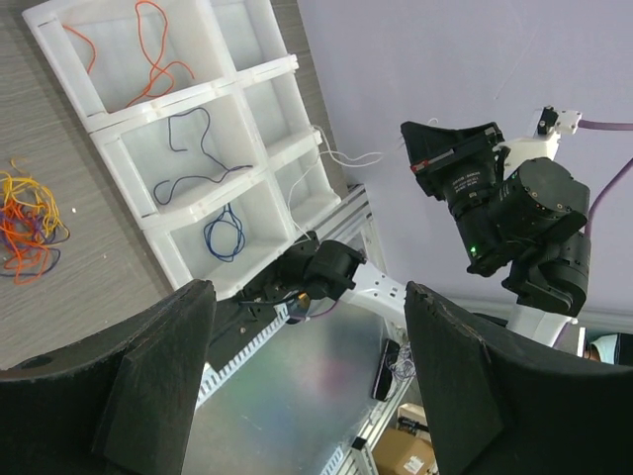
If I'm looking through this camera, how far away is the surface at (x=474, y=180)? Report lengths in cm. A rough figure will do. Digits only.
41
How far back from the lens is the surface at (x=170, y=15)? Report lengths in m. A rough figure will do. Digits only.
0.49
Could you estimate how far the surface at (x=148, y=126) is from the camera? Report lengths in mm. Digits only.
492
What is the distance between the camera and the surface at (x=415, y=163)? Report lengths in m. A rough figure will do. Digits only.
0.44
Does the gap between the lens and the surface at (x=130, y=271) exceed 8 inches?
Yes
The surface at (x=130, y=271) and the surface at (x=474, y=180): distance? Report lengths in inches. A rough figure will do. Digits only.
16
